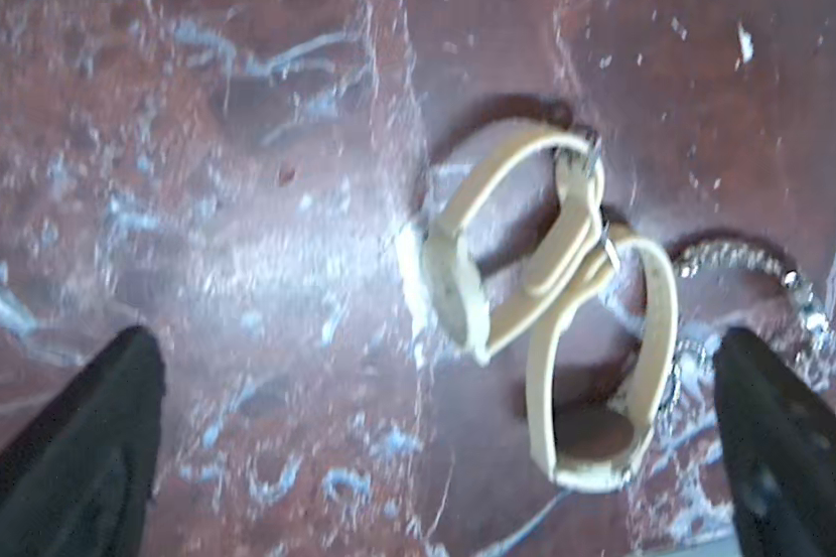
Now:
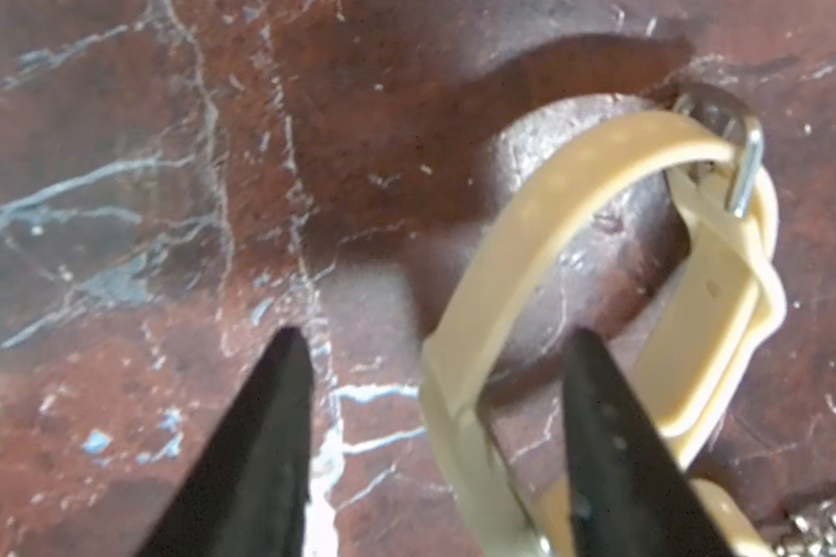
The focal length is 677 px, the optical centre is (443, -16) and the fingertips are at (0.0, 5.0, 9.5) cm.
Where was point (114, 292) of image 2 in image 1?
[319, 110]
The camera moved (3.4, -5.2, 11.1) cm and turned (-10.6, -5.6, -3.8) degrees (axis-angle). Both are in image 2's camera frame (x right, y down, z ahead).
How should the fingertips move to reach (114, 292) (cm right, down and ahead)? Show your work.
In image 1: (319, 110)
Lens distortion: small
Without the rotation = (319, 110) rotated by (10.6, 5.6, 3.8) degrees = (384, -24)
Parallax in y = -24 − 292 = -316 px
Pixels from centre = -24 − (-16) = -8 px
Depth = (focal length × move down − pixels from centre × move ahead) ÷ parallax = (677 × (-5.2) − (-8) × 11.1) ÷ (-316) = (-3520.4 − (-88.8)) ÷ (-316) = -3431.6 ÷ (-316) = 10.9 cm
Right of the camera ≈ -5.3 cm
Down from the camera ≈ 4.7 cm
From the fingertips = (right, down, depth) − fingertips = (-5.3, 4.7, 10.9) − (0.0, 5.0, 9.5) = (-5.3, -0.3, 1.4) cm
Between the fingers? no
